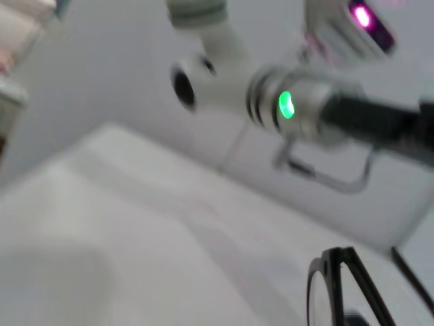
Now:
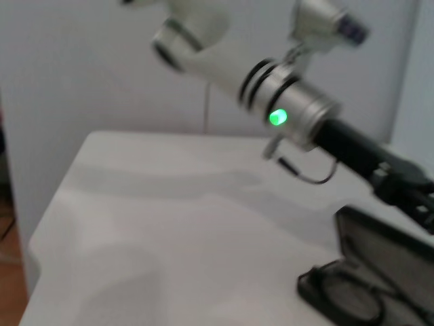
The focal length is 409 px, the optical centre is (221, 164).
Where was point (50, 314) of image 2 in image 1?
out of view
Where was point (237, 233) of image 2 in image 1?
[228, 302]
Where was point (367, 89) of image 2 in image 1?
[405, 210]
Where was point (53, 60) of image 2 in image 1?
[118, 52]
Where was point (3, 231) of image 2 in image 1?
out of view
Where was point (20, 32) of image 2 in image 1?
[100, 14]
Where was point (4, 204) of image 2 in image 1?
out of view
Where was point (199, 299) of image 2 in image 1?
out of view
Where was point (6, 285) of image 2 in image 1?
out of view
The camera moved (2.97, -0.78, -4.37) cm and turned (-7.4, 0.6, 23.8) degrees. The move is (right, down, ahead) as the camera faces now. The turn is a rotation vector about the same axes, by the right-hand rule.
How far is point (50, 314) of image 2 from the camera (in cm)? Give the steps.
Match in image 1: out of view, so can't triangulate
Depth ≈ 33.7 cm
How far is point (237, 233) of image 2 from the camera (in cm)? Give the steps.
Match in image 1: (228, 302)
Lens distortion: small
Without the rotation = (228, 302) rotated by (7.4, -0.6, -23.8) degrees = (266, 234)
Shift in x = 266 - 237 = 29 px
Pixels from centre = 266 - 221 = 45 px
Depth = (focal length · move right - pixels from centre · move ahead) / shift = (409 · 2.97 - 45 · (-4.37)) / 29 = (1214.73 - (-196.65)) / 29 = 1411.38 / 29 = 48.7 cm
